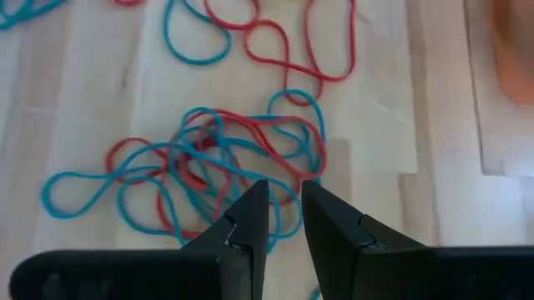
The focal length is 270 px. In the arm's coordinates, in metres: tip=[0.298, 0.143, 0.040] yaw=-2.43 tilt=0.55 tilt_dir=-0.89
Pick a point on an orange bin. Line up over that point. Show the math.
Orange bin: pixel (512, 33)
Where the gripper would land: (282, 196)
Offset right in the picture ≈ 0.152 m
Offset up in the picture ≈ 0.105 m
Picture right, in the arm's axes = (cos(yaw), sin(yaw)) = (cos(-2.43), sin(-2.43)) = (-0.757, -0.653)
Picture up, in the arm's axes = (-sin(yaw), cos(yaw)) = (0.653, -0.757)
Move = offset right · picture right + offset up · picture up = 0.152 · (-0.757, -0.653) + 0.105 · (0.653, -0.757) = (-0.046, -0.179) m
Target = tip + move = (0.298, 0.143) + (-0.046, -0.179) = (0.252, -0.036) m
Length of the move = √((-0.046)² + (-0.179)²) = 0.185 m
Already lined up (within 0.02 m)? 0.185 ≥ 0.02, so no
